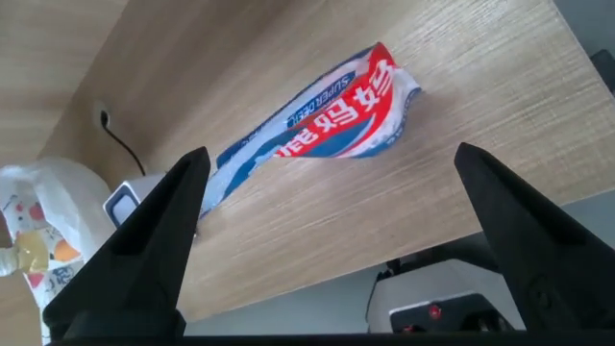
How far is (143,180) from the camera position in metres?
0.404

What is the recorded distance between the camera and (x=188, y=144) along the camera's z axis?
1.202 feet

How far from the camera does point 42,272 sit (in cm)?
45.8

